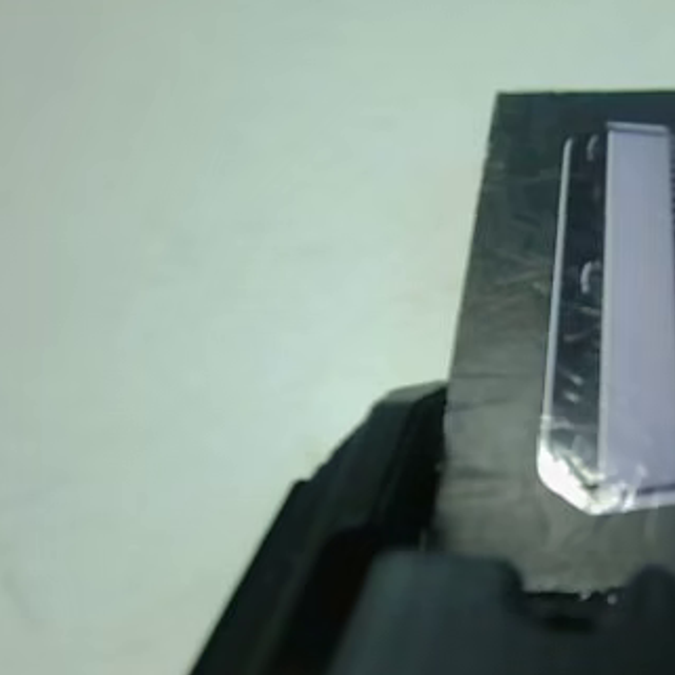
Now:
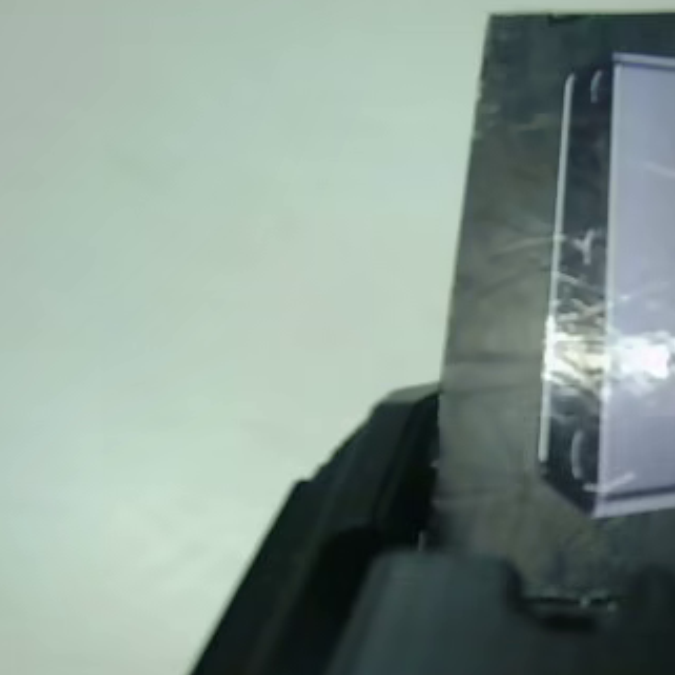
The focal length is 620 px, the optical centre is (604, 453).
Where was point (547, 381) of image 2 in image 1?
moved
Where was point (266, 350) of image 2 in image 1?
[540, 69]
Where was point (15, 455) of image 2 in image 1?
[361, 106]
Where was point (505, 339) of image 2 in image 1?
moved
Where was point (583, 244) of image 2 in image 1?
moved
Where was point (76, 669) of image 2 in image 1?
[369, 223]
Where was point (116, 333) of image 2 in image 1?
[440, 49]
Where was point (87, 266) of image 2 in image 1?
[430, 10]
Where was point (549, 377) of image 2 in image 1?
moved
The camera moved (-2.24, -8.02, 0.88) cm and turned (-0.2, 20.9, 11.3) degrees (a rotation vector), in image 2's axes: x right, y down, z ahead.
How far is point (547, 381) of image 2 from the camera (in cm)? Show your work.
In image 1: it moved, so can't triangulate
Estimated depth ≈ 9.6 cm
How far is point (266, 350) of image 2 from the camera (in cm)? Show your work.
In image 1: (540, 69)
Lens distortion: small
Corrected for the turn = (540, 69) rotated by (0.2, -20.9, -11.3) degrees = (201, 59)
Shift in y = 59 - 350 = -291 px
Pixels from centre = 59 - 453 = -394 px
Depth = (focal length · move down - pixels from centre · move ahead) / shift = (620 · (-8.02) - (-394) · 0.88) / (-291) = (-4972.4 - (-346.72)) / (-291) = -4625.68 / (-291) = 15.9 cm
